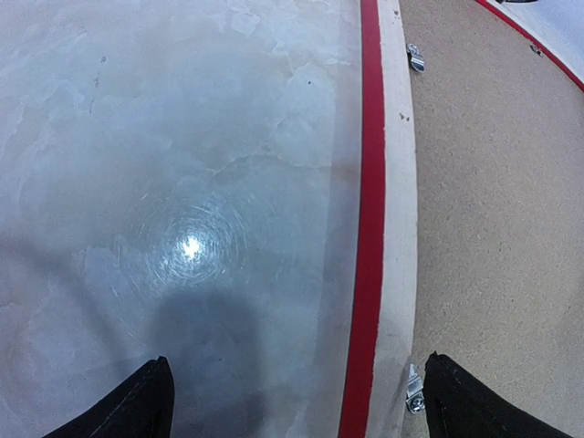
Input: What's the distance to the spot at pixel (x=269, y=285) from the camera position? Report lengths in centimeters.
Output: Estimated at 11.6 centimeters.
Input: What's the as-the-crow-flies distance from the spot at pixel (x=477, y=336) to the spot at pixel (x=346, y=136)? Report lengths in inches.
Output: Approximately 4.4 inches.
